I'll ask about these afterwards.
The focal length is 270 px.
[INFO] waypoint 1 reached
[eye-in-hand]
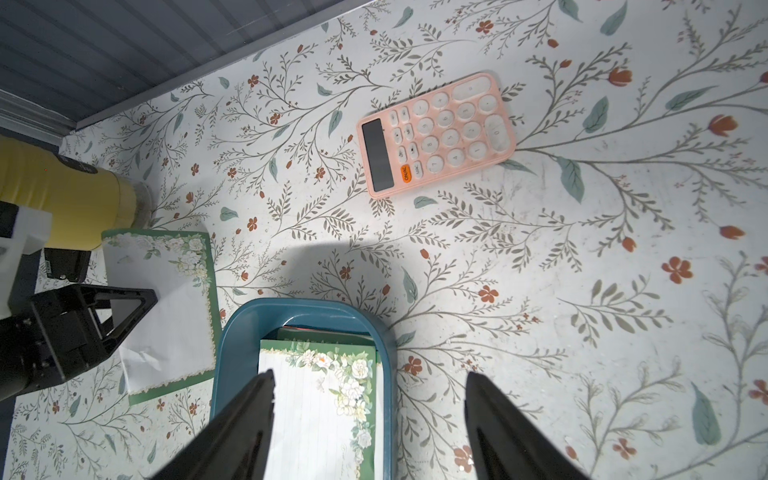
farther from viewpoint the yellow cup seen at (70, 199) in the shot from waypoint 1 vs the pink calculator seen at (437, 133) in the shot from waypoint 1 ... The yellow cup
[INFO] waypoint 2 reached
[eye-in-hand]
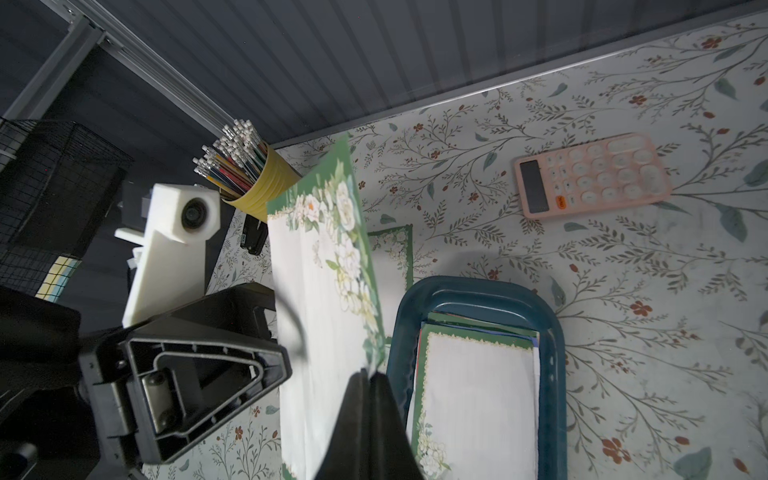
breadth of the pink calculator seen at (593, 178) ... 3.5 in
